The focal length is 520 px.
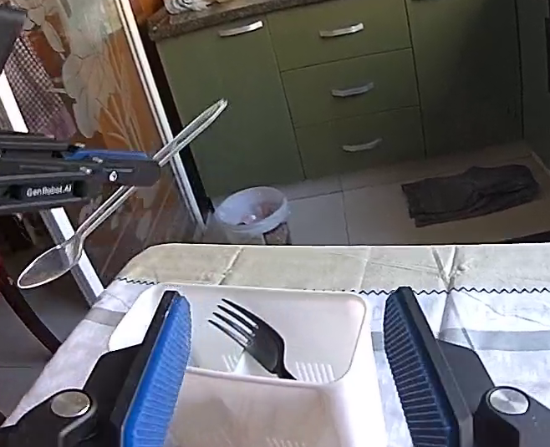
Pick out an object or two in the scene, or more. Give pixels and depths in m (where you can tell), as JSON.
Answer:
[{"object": "pale patterned cloth", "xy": [536, 383]}, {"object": "spoon", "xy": [84, 231]}, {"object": "bucket", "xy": [251, 215], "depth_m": 1.783}, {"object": "white utensil holder", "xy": [285, 432], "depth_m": 0.265}, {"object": "black fork", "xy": [251, 331], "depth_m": 0.298}]

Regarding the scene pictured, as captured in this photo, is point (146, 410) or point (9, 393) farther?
point (9, 393)

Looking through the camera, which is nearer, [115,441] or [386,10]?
[115,441]

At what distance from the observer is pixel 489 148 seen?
1.865 metres

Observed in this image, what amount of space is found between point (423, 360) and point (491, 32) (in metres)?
1.766

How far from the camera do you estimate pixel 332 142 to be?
6.123 feet

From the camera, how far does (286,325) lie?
29.6 cm

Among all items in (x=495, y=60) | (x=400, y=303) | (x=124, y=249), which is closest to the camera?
(x=400, y=303)

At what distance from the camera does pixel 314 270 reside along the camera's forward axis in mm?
542

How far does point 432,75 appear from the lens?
1.684m

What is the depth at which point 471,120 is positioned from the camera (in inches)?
69.91

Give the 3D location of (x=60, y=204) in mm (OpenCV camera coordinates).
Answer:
(-110, -8, 248)

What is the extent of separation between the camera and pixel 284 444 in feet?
0.905

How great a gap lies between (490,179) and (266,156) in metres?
0.837

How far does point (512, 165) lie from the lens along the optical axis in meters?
1.787

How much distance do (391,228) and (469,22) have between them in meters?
0.759

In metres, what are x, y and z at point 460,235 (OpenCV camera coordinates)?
(0.605, 0.045, 1.616)

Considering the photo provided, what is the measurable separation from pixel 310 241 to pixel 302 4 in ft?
2.652
